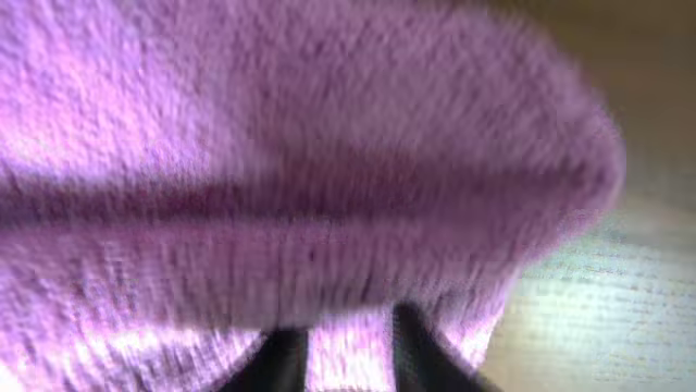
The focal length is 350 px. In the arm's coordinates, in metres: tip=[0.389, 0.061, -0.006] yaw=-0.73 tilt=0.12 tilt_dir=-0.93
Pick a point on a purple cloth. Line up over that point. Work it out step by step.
Purple cloth: pixel (290, 162)
Going straight down, the gripper lands at: (343, 322)
Error right in the picture ≈ -0.012 m
Error up in the picture ≈ 0.046 m
Picture right, in the arm's axes = (cos(yaw), sin(yaw)) = (cos(-0.73), sin(-0.73)) = (0.745, -0.667)
Picture up, in the arm's axes = (-sin(yaw), cos(yaw)) = (0.667, 0.745)
Move = error right * picture right + error up * picture up = -0.012 * (0.745, -0.667) + 0.046 * (0.667, 0.745) = (0.022, 0.042) m
Goal = tip + move = (0.389, 0.061) + (0.022, 0.042) = (0.411, 0.103) m
Distance to move = sqrt(0.022^2 + 0.042^2) = 0.047 m
Lined up before the move (within 0.02 m)? 0.047 >= 0.02, so no
